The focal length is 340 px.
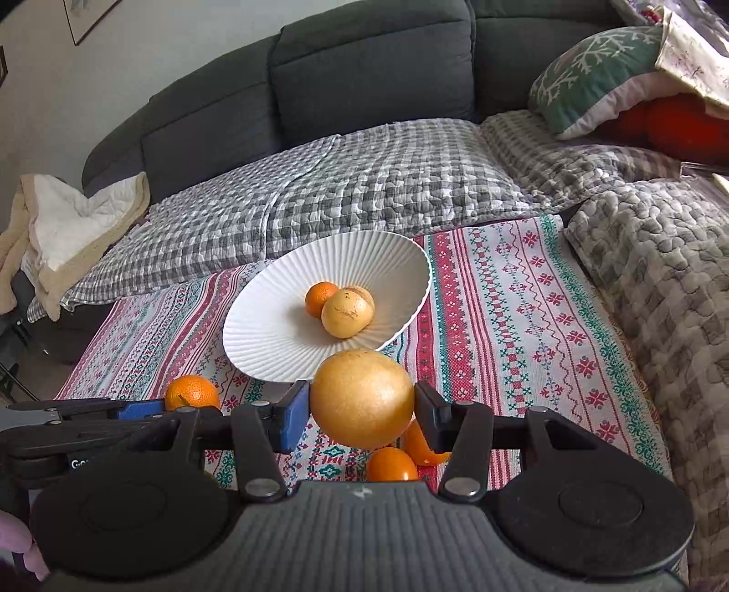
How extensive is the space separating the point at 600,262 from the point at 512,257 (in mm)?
96

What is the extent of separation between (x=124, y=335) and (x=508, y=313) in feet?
1.871

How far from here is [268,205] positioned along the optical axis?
0.492 metres

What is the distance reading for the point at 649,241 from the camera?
0.696 feet

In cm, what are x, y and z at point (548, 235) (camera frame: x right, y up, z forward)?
(19.8, 7.8, 31.5)

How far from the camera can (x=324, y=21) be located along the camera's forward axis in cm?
70.7

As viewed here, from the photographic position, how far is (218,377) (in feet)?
1.072

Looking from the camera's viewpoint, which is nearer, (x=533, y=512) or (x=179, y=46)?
(x=533, y=512)

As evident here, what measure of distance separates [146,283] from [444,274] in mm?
539

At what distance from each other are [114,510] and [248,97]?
1.103 metres

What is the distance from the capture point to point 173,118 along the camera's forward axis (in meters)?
0.921

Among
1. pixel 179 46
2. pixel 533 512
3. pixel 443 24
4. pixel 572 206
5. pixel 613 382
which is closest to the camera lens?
pixel 533 512

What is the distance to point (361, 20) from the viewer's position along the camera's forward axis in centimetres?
66.0

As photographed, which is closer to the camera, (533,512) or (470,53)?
(533,512)

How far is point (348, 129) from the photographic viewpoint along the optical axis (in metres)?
0.804

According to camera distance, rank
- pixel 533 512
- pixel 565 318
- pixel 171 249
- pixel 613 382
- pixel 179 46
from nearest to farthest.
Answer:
pixel 533 512, pixel 613 382, pixel 565 318, pixel 171 249, pixel 179 46

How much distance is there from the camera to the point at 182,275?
51.8cm

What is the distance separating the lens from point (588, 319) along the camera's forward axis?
0.791 feet

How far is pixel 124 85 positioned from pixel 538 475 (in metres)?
1.793

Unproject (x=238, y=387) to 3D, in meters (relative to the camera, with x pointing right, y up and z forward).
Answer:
(-0.122, -0.077, 0.314)

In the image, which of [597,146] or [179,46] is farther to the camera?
[179,46]

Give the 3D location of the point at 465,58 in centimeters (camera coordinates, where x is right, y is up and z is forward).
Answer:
(25.7, 62.0, 64.1)

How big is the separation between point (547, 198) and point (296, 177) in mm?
415
